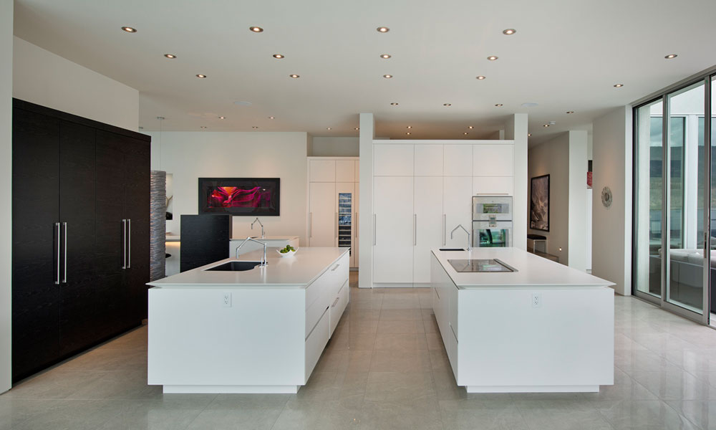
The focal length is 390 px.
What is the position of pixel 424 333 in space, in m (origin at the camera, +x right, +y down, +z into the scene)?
(0.68, 1.21, 4.01)

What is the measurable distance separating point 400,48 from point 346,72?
0.83 m

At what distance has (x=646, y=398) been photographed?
261 cm

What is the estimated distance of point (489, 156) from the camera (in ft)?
20.9

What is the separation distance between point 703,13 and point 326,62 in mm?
3088

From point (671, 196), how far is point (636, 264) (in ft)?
3.99

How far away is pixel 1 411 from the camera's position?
2.43m

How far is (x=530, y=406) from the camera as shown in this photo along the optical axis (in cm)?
248

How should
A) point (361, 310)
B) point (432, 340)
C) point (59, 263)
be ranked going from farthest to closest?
point (361, 310), point (432, 340), point (59, 263)

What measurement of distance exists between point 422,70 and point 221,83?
7.77 feet

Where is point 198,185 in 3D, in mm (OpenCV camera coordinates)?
(-3132, -584, 7703)

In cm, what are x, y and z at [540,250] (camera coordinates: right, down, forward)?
(422, 82, 906)

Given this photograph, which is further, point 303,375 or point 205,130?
point 205,130

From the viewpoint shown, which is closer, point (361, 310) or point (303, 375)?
point (303, 375)

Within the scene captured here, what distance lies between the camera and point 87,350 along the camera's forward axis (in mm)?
3549

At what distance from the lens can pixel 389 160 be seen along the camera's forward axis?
6391 millimetres

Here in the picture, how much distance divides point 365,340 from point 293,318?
1429 mm

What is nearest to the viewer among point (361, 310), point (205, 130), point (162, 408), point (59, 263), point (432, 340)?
point (162, 408)

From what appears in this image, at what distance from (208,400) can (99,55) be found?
340cm

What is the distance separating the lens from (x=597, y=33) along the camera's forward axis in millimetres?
3285

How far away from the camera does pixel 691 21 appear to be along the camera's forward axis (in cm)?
306

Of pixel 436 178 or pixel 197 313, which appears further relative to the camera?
pixel 436 178

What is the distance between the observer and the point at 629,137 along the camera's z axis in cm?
563
